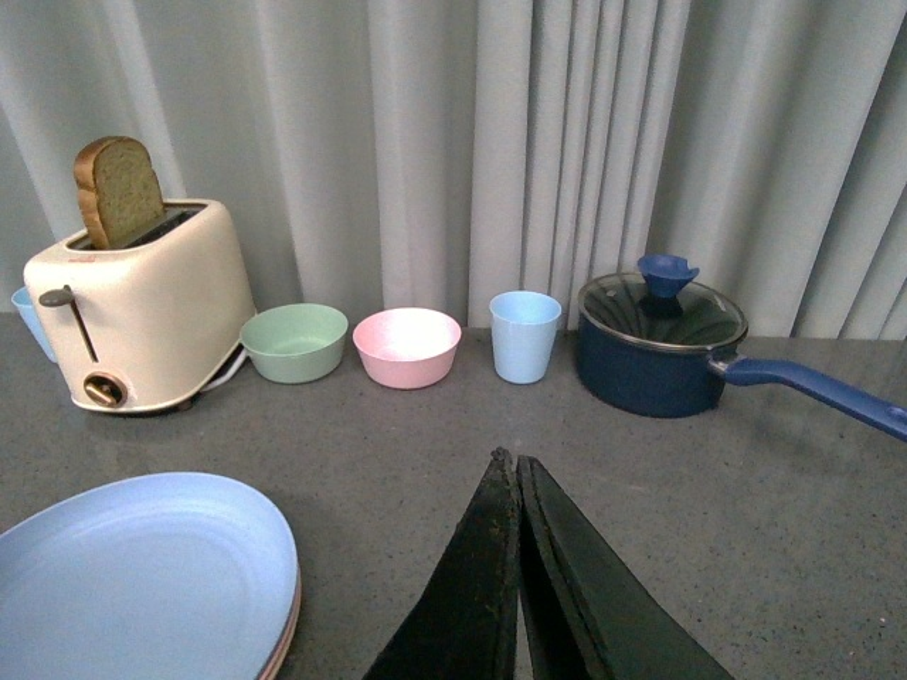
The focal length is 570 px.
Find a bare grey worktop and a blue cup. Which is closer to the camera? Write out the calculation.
Bare grey worktop: pixel (794, 539), depth: about 43.2 cm
Blue cup: pixel (525, 336), depth: about 57.5 cm
Compare the depths: 43.2 < 57.5
Answer: bare grey worktop
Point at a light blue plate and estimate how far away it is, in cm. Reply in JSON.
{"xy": [135, 574], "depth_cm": 38.0}
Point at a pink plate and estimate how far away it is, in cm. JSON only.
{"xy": [286, 624], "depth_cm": 32.4}
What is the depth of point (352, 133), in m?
0.633
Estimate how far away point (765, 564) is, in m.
0.412
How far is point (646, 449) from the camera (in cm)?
52.0
